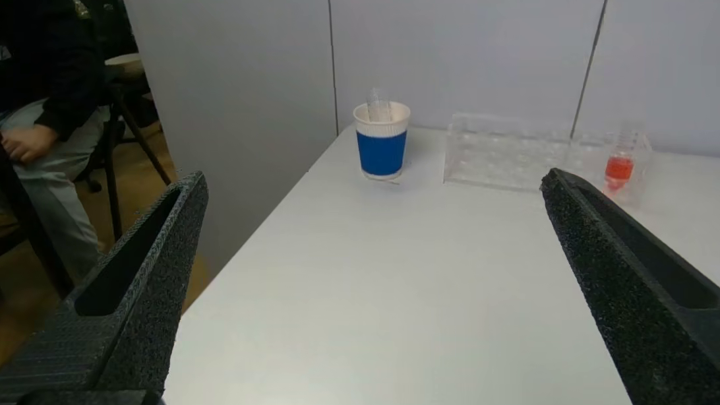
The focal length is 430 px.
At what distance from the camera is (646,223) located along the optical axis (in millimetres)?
505

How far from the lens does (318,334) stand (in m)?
0.386

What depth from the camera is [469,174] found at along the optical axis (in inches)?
23.49

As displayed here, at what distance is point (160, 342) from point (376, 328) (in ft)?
1.051

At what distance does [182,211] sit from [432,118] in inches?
26.64

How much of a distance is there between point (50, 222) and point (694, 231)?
1.514m

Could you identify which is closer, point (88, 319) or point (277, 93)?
point (88, 319)

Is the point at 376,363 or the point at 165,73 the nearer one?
the point at 376,363

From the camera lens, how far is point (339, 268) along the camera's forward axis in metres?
0.456

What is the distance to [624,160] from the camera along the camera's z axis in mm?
516

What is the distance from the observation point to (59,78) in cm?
110.1

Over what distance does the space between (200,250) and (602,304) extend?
1.235 metres

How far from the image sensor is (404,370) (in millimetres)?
353

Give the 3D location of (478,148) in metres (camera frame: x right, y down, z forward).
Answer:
(0.160, -0.074, 0.583)

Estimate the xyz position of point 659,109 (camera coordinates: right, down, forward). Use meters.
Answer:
(0.431, -0.135, 0.619)

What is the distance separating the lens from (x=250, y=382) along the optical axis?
13.71 inches

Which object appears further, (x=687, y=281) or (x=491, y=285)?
(x=491, y=285)

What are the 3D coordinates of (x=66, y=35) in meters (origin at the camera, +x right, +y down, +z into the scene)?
(-0.781, -0.442, 1.087)

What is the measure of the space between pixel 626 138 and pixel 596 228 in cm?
58.1

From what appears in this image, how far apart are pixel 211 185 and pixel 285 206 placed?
55.6 cm

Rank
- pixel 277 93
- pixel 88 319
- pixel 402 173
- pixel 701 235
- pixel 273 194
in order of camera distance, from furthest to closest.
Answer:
1. pixel 273 194
2. pixel 277 93
3. pixel 402 173
4. pixel 701 235
5. pixel 88 319

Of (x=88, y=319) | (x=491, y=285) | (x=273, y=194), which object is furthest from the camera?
(x=273, y=194)

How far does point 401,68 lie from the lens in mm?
709
